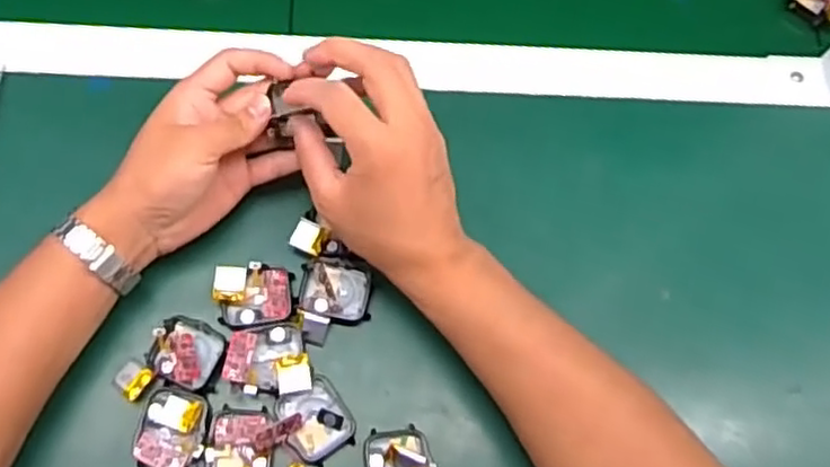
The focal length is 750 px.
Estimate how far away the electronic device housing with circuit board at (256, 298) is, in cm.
47.0
